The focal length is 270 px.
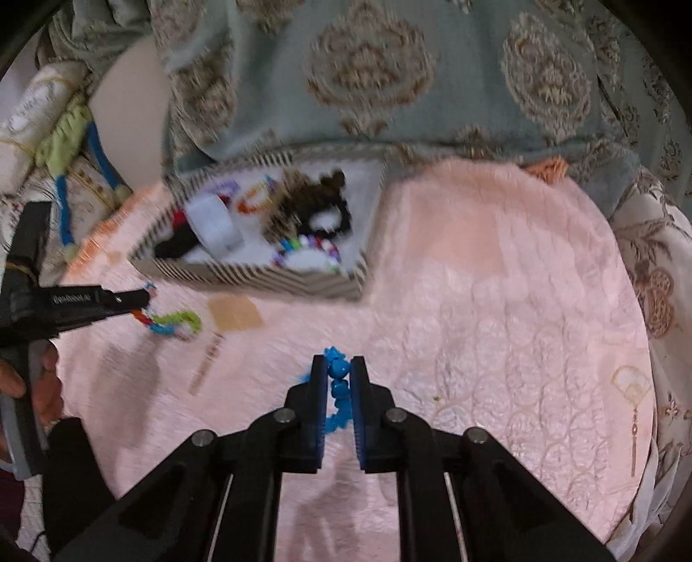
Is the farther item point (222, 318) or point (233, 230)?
point (233, 230)

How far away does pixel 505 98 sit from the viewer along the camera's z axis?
0.794 feet

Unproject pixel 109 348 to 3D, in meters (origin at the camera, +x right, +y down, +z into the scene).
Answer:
(-0.275, 0.065, 0.232)

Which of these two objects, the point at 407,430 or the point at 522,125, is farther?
the point at 522,125

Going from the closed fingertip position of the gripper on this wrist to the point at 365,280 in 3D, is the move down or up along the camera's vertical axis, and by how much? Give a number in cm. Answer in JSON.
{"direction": "up", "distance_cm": 4.9}

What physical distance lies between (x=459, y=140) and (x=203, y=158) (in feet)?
1.582

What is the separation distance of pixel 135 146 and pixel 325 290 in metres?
0.801

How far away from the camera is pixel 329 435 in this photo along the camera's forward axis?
5.91 inches

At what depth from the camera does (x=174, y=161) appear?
0.443 meters

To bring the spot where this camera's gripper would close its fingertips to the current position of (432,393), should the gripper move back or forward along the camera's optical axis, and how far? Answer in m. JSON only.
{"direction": "forward", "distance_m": 0.027}

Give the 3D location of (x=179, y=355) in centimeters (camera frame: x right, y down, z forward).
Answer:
(-14.6, 5.7, 21.4)

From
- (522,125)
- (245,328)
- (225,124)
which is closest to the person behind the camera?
(245,328)

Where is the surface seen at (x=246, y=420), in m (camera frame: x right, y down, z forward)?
(-0.062, 0.089, 0.165)

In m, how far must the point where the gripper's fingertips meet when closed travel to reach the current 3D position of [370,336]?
0.072

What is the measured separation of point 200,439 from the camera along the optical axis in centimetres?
6.3

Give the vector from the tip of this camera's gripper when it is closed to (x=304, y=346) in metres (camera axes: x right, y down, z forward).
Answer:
(-0.024, 0.003, 0.071)

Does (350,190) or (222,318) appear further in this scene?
(350,190)

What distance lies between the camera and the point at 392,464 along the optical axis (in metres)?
0.065

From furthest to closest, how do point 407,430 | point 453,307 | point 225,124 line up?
point 225,124 > point 453,307 > point 407,430

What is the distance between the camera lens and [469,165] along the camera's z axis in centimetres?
27.2

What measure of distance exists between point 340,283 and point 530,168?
34.4 cm

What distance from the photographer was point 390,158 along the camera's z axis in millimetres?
326

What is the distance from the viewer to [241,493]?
0.152 ft

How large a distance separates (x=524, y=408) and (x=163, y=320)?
12.46 inches

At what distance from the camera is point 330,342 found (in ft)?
0.652

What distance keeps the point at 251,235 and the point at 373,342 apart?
0.201 meters

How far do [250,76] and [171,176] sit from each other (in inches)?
11.19
